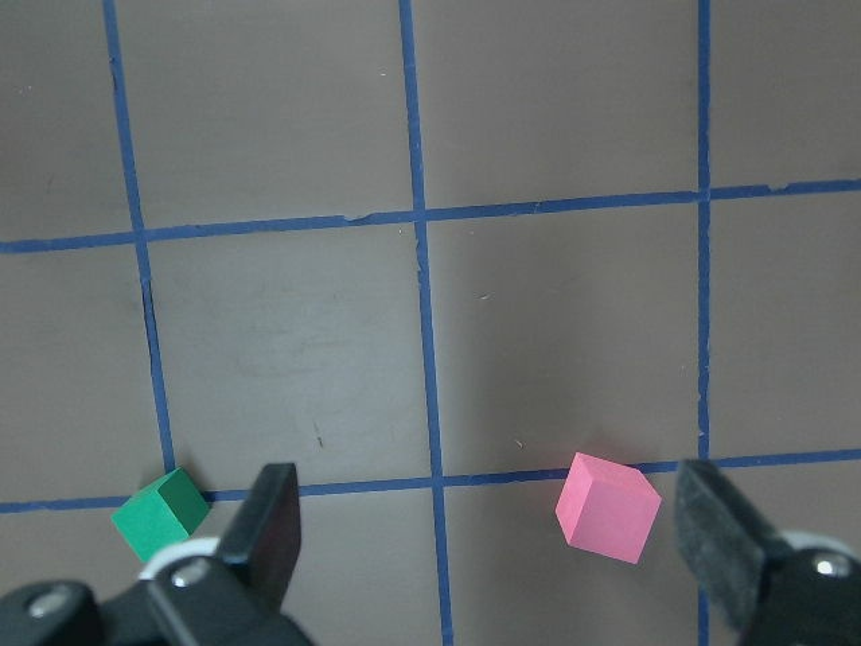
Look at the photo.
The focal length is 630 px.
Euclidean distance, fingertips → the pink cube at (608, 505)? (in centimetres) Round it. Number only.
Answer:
38
